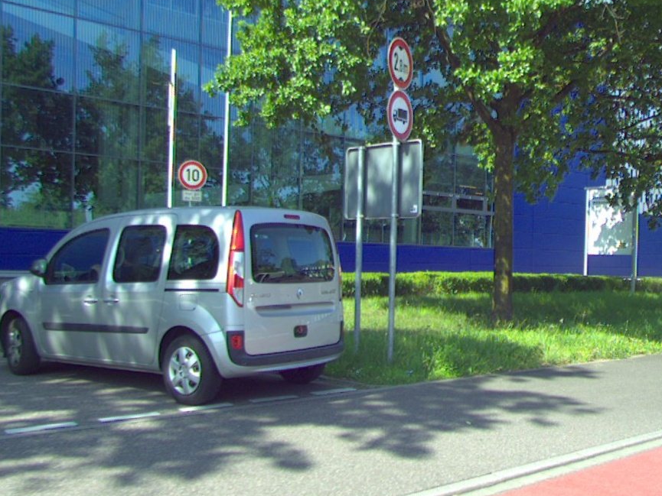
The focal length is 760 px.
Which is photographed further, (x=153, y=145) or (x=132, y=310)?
(x=153, y=145)

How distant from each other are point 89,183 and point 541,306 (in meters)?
35.4

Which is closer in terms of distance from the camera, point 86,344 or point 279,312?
point 279,312

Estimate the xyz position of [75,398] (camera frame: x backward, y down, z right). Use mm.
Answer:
(-7169, 1337, -2328)

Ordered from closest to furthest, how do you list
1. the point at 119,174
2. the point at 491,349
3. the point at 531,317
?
the point at 491,349
the point at 531,317
the point at 119,174

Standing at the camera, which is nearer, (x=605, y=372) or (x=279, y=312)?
(x=279, y=312)

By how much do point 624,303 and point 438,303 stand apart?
20.5 feet

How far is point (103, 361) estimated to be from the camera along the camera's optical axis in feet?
25.3

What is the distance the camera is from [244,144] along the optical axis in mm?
61535

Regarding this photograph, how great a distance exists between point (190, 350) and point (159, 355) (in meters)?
0.43

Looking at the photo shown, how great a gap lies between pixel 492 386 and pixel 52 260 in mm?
4851

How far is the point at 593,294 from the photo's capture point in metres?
24.4

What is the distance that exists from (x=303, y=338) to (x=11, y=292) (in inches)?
140

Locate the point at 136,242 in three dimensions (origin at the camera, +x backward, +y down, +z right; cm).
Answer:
(-777, -5, -192)

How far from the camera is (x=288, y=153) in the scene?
56741 mm

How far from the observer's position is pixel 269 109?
1904cm

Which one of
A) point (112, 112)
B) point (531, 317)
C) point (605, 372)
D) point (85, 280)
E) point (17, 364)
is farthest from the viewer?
point (112, 112)

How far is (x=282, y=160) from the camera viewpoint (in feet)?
187

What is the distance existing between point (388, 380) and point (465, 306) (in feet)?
38.4

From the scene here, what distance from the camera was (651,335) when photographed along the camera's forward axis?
1250 centimetres

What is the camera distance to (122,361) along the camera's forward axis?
7.54 metres

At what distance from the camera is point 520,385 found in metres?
8.28

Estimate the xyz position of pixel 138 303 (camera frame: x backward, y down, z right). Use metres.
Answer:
(-7.31, 0.50, -1.79)
